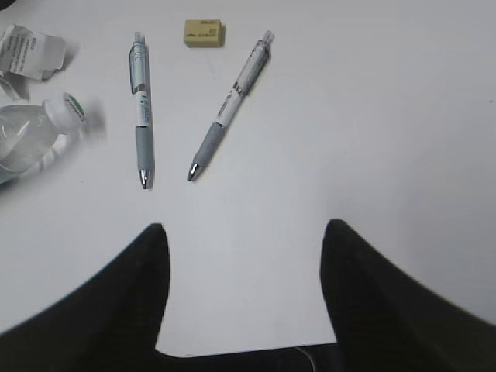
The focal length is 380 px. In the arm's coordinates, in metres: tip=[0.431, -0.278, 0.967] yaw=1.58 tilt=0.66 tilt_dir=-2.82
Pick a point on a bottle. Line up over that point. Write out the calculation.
Bottle: pixel (29, 128)
Where the gripper would land: (296, 247)
Error right in the picture ≈ -0.211 m
Error up in the picture ≈ 0.099 m
Picture right, in the arm's axes = (cos(yaw), sin(yaw)) = (cos(1.58), sin(1.58)) = (-0.009, 1.000)
Picture up, in the arm's axes = (-sin(yaw), cos(yaw)) = (-1.000, -0.009)
Move = error right * picture right + error up * picture up = -0.211 * (-0.009, 1.000) + 0.099 * (-1.000, -0.009) = (-0.097, -0.212) m
Target = tip + move = (0.431, -0.278) + (-0.097, -0.212) = (0.334, -0.490) m
Length of the move = sqrt((-0.097)^2 + (-0.212)^2) = 0.233 m
Lined up already (within 0.02 m)? 0.233 >= 0.02, so no
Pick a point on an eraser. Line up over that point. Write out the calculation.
Eraser: pixel (202, 32)
Where the gripper would land: (296, 247)
Error right in the picture ≈ -0.074 m
Error up in the picture ≈ 0.186 m
Picture right, in the arm's axes = (cos(yaw), sin(yaw)) = (cos(1.58), sin(1.58)) = (-0.009, 1.000)
Picture up, in the arm's axes = (-sin(yaw), cos(yaw)) = (-1.000, -0.009)
Move = error right * picture right + error up * picture up = -0.074 * (-0.009, 1.000) + 0.186 * (-1.000, -0.009) = (-0.185, -0.076) m
Target = tip + move = (0.431, -0.278) + (-0.185, -0.076) = (0.246, -0.354) m
Length of the move = sqrt((-0.185)^2 + (-0.076)^2) = 0.200 m
Lined up already (within 0.02 m)? 0.200 >= 0.02, so no
